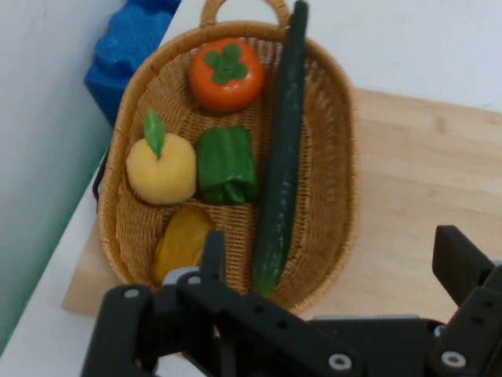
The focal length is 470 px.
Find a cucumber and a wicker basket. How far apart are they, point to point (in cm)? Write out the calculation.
Cucumber: pixel (280, 157), depth ≈ 51.7 cm
Wicker basket: pixel (336, 165), depth ≈ 53.4 cm
Gap in the image plane ≈ 6.5 cm
Depth gap = 53.4 − 51.7 = 1.7 cm
Total distance = √(gap in the image plane² + depth gap²) = √(6.5² + 1.7²) = 6.7 cm
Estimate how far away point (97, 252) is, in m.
0.531
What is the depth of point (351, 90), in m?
0.527
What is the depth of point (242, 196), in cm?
52.2
